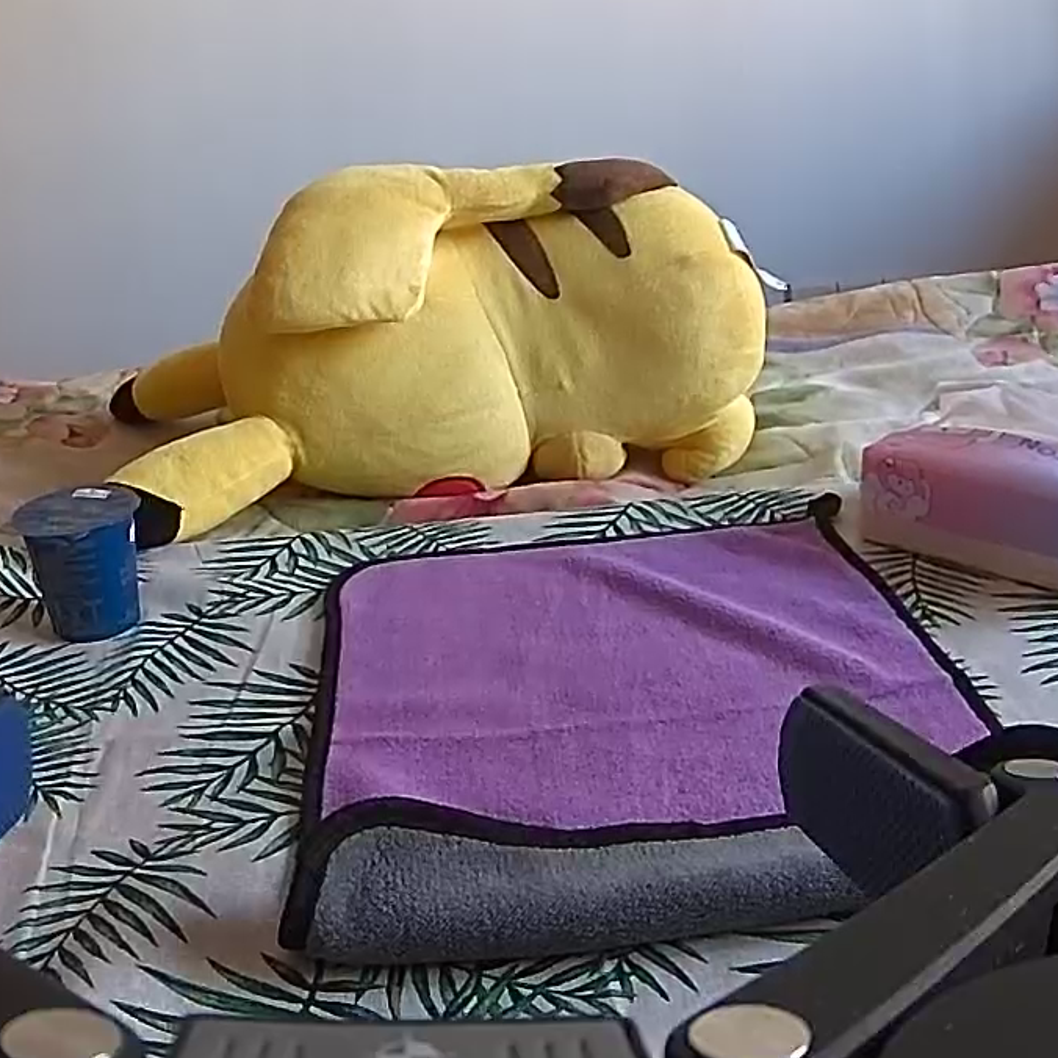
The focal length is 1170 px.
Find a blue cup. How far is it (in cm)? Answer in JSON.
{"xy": [83, 561], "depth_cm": 57.3}
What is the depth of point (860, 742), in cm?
11.2
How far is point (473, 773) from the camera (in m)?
0.449
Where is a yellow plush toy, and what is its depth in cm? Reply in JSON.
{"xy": [498, 346], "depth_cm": 78.6}
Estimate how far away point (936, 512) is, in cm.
58.3
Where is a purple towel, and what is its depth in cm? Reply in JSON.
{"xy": [623, 675], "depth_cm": 51.1}
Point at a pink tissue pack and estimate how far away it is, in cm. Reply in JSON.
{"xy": [1007, 511], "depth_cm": 55.2}
